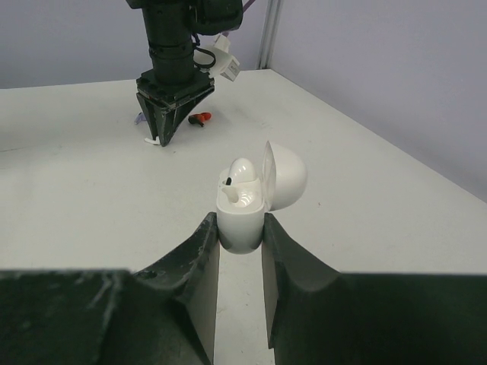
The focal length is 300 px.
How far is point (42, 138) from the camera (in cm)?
44.1
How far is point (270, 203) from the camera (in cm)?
12.2
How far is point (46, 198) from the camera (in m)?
0.354
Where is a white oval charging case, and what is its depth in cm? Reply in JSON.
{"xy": [247, 194], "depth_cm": 12.9}
